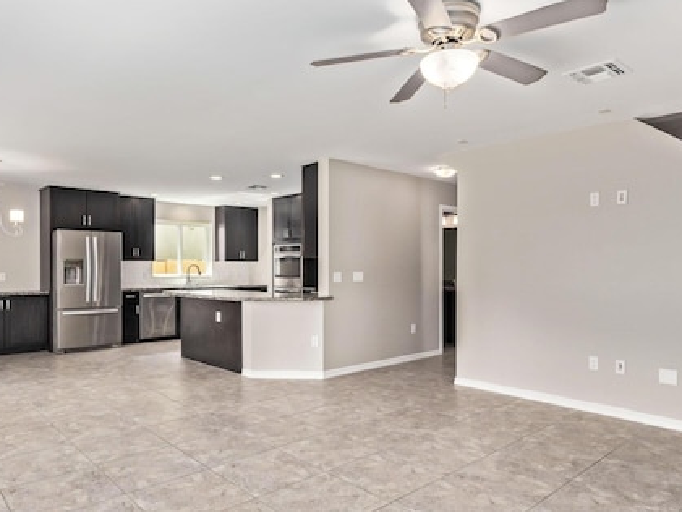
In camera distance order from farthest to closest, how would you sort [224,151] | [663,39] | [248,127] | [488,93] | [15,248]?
1. [15,248]
2. [224,151]
3. [248,127]
4. [488,93]
5. [663,39]

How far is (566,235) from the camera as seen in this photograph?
4626 mm

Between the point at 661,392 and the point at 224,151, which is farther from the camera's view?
the point at 224,151

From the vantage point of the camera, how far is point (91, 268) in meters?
7.21

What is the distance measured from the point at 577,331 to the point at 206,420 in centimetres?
325

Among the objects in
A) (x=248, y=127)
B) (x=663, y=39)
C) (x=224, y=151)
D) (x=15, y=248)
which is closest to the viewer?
(x=663, y=39)

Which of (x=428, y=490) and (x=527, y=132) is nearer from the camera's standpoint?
(x=428, y=490)

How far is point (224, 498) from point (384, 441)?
1.31m

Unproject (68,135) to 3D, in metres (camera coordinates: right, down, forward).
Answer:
(-2.43, -1.07, 4.42)

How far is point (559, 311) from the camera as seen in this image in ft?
15.2

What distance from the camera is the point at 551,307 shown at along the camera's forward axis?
4.70 metres

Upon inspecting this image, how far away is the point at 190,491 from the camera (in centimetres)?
273

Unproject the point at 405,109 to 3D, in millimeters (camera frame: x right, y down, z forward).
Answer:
(480, -1105, 3899)

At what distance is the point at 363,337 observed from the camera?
19.7 feet

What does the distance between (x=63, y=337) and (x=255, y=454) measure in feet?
16.3

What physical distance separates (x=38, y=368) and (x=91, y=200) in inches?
105

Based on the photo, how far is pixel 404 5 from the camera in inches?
92.0

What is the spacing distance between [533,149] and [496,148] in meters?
0.38

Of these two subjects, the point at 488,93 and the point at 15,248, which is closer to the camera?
the point at 488,93

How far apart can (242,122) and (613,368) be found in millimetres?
3677

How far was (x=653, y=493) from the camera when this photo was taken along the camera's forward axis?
2881 millimetres

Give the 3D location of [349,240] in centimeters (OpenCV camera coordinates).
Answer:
(8, -17, 583)

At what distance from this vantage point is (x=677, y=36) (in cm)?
275
